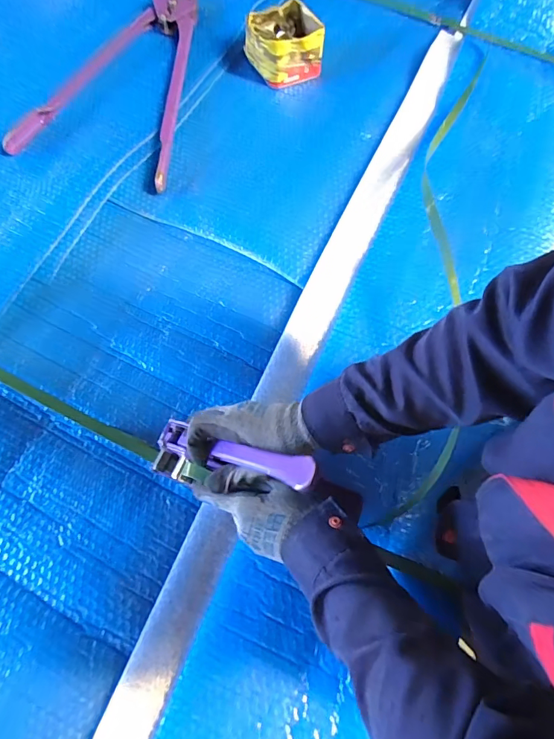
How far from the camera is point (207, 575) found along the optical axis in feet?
1.64

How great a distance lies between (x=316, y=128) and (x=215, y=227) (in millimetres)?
268

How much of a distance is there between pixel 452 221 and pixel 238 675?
0.65 metres

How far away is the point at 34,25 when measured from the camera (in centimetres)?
86.9

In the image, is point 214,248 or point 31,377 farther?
point 214,248

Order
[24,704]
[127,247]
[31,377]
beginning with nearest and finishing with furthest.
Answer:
1. [24,704]
2. [31,377]
3. [127,247]

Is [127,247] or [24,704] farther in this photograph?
[127,247]

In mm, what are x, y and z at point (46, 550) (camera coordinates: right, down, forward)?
(-266, 207, 510)

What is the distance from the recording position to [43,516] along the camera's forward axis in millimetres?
526

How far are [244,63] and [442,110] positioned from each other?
39.9 cm

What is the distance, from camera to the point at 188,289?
0.64m

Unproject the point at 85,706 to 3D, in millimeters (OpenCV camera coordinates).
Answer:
(-193, 341, 456)

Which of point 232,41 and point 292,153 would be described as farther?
point 232,41

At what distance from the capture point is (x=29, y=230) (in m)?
0.65

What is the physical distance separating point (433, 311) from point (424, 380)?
0.810ft

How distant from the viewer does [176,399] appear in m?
0.58

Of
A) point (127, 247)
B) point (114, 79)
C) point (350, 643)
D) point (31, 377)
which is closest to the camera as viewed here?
point (350, 643)

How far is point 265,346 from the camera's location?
0.60m

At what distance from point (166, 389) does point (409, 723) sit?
42.9 cm

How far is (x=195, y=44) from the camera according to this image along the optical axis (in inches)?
32.74

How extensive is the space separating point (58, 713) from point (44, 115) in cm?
85.6

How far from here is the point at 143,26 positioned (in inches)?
33.38

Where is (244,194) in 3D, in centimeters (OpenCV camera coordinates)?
(-5.2, -28.5, 68.6)
